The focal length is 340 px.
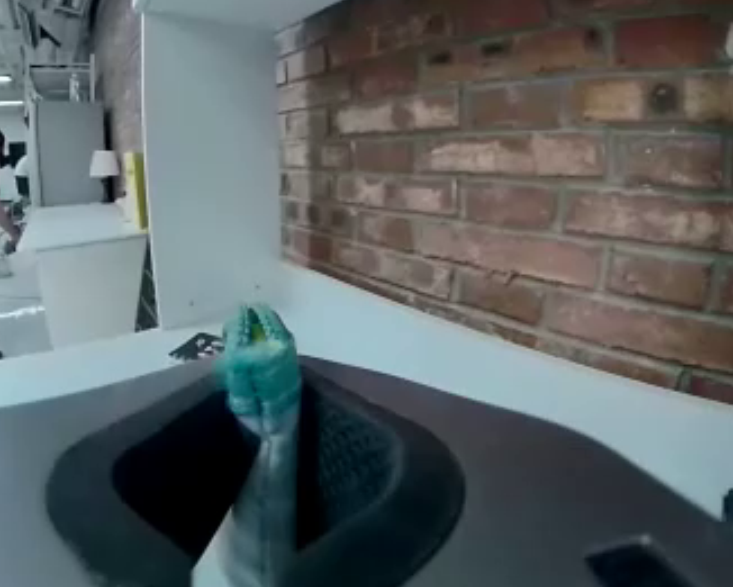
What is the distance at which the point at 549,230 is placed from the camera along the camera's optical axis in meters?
0.390

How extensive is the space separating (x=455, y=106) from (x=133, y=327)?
1.383 meters

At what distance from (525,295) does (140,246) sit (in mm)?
1287

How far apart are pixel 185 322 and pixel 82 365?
0.588 ft

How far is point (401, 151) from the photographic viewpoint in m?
0.475

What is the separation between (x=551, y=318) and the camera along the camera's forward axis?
41.9 centimetres

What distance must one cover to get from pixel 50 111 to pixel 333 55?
245.4cm

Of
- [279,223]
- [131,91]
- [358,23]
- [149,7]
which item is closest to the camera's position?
[149,7]

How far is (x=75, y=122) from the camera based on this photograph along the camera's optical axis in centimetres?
160.5

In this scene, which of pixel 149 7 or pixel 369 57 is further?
pixel 369 57

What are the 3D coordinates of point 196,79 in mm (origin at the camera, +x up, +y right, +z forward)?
(315, -246, 394)

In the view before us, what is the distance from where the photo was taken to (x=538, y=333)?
1.425 feet

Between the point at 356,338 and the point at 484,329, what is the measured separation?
0.176m

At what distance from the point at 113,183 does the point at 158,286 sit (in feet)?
7.181

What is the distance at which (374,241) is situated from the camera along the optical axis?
55.9cm

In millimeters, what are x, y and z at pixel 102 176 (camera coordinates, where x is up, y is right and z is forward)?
(757, -1879, 1849)

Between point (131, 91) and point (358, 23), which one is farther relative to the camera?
point (131, 91)

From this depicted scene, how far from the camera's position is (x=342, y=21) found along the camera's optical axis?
44.7 cm

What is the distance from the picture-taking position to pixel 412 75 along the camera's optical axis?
1.373 feet

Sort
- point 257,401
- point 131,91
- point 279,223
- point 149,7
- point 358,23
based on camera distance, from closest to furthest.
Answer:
point 257,401 → point 149,7 → point 358,23 → point 279,223 → point 131,91

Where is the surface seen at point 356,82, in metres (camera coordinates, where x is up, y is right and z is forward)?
(0.331, -0.001, 0.477)

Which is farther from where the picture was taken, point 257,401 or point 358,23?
point 358,23

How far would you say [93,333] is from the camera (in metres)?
1.095
